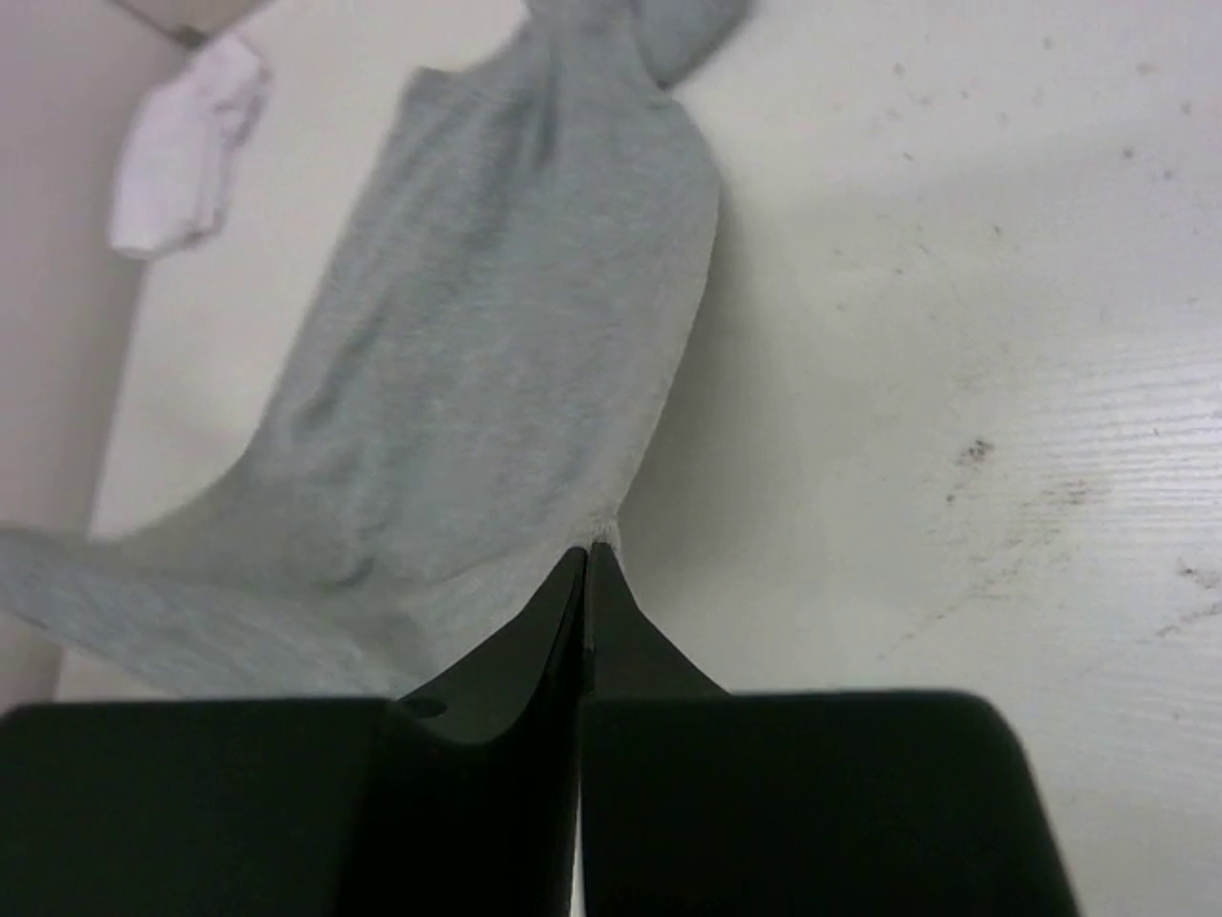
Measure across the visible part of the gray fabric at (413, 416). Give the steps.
Real size: about 35.1 cm
Edges: (166, 689), (685, 116)
Apparent size = sqrt((685 - 166)^2 + (689 - 116)^2) = 773 px
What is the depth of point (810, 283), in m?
0.304
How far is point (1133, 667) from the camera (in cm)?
22.0
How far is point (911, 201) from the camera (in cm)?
28.6
